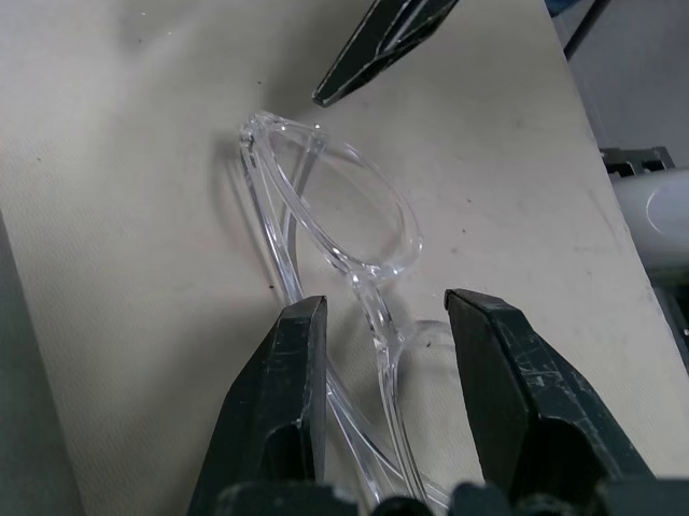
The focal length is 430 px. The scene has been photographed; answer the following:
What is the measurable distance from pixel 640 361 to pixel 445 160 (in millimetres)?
85

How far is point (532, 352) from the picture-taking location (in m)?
0.072

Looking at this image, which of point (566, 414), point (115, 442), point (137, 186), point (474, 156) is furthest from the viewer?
point (474, 156)

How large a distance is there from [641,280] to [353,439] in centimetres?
10.6

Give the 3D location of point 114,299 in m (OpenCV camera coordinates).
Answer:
(-0.057, 0.010, 0.105)

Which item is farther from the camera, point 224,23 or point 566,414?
point 224,23

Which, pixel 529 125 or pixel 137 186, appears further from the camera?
pixel 529 125

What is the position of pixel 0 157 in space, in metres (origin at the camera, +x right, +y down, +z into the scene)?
(-0.092, -0.028, 0.112)

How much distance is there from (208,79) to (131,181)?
0.042 metres

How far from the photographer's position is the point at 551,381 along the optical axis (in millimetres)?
67

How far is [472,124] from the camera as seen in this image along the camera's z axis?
0.146m

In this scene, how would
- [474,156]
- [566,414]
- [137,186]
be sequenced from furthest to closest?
1. [474,156]
2. [137,186]
3. [566,414]

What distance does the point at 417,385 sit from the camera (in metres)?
0.110

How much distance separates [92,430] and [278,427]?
0.187 feet

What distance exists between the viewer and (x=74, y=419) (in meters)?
0.093

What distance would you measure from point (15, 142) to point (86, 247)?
38 mm

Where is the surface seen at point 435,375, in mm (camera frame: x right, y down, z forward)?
(24, 30, 112)

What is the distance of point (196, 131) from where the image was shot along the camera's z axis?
0.412 feet

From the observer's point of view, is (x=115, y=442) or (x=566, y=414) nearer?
(x=566, y=414)

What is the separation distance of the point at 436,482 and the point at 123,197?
0.110m

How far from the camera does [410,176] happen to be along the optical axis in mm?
134

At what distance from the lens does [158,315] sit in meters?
0.105

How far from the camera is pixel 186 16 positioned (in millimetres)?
140
